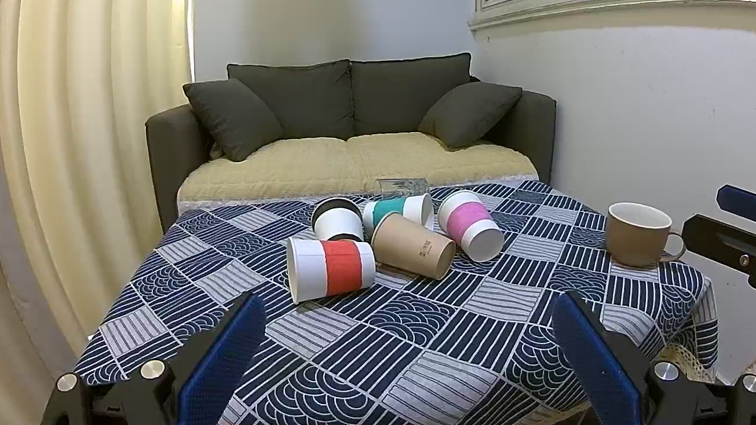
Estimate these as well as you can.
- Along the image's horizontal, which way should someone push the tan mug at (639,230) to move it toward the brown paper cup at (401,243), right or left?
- Left
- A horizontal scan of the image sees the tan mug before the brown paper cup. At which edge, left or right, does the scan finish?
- Left
